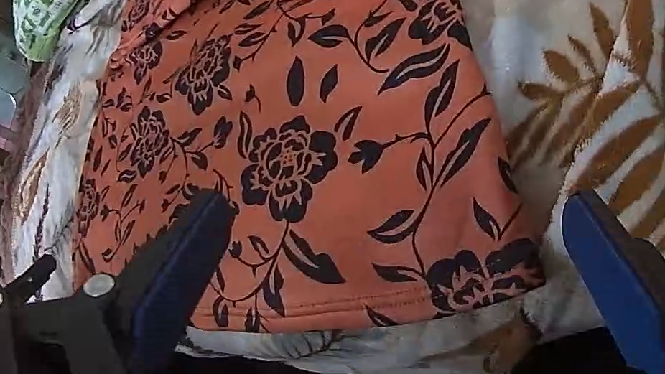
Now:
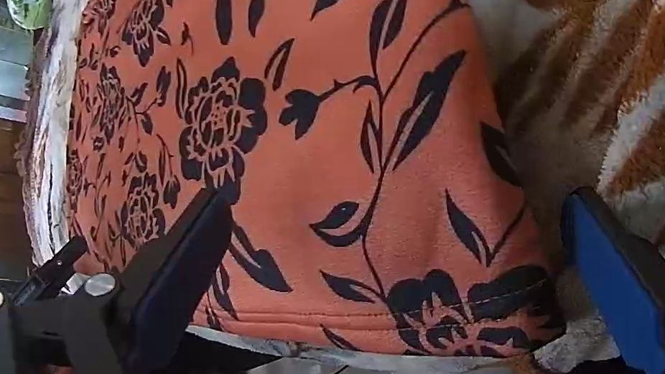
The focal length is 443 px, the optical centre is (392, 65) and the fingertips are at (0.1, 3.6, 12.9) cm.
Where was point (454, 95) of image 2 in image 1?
[482, 142]
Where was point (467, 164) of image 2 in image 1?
[488, 181]
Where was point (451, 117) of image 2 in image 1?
[480, 155]
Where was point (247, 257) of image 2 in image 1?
[306, 261]
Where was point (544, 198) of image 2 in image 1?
[531, 204]
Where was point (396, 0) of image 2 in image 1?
[446, 87]
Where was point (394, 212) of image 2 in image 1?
[437, 215]
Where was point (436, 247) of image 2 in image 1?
[464, 235]
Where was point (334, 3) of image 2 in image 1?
[398, 85]
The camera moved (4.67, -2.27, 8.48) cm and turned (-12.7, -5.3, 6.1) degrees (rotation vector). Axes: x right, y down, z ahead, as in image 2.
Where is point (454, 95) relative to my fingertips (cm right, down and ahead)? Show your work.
Same point in image 1: (482, 142)
Lens distortion: small
Without the rotation = (482, 142) rotated by (12.7, 5.3, -6.1) degrees = (527, 31)
Parallax in x = 527 - 454 = 73 px
Pixels from centre = 527 - 392 = 135 px
Depth = (focal length × move right - pixels from centre × move ahead) / parallax = (443 × 4.67 - 135 × 8.48) / 73 = (2068.81 - 1144.8) / 73 = 924.01 / 73 = 12.7 cm
Right of the camera = (x - centre x) × depth / focal length = (454 - 392) × 12.7 / 443 = 1.8 cm
Down from the camera = (y - centre y) × depth / focal length = (95 - 65) × 12.7 / 443 = 0.9 cm
Offset = (right, down, depth) - fingertips = (1.8, 0.9, 12.7) - (0.1, 3.6, 12.9) = (1.7, -2.7, -0.2) cm
Between the fingers? no
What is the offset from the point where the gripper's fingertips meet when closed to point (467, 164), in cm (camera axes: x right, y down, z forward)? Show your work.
Same point in image 1: (488, 181)
Lens distortion: small
Without the rotation = (488, 181) rotated by (12.7, 5.3, -6.1) degrees = (535, 69)
Parallax in y = 69 - 164 = -95 px
Pixels from centre = 69 - 65 = 4 px
Depth = (focal length × move down - pixels from centre × move ahead) / parallax = (443 × (-2.27) - 4 × 8.48) / (-95) = (-1005.61 - 33.92) / (-95) = -1039.53 / (-95) = 10.9 cm
Right of the camera = (x - centre x) × depth / focal length = (467 - 392) × 10.9 / 443 = 1.8 cm
Down from the camera = (y - centre y) × depth / focal length = (164 - 65) × 10.9 / 443 = 2.4 cm
Offset = (right, down, depth) - fingertips = (1.8, 2.4, 10.9) - (0.1, 3.6, 12.9) = (1.7, -1.2, -2.0) cm
Between the fingers? maybe
